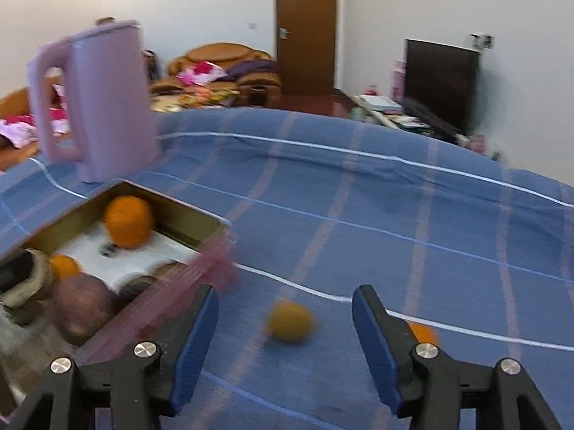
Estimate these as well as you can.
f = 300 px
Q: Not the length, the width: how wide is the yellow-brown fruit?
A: 3.0 cm
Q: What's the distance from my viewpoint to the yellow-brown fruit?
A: 17.1 cm
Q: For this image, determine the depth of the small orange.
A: 14.9 cm
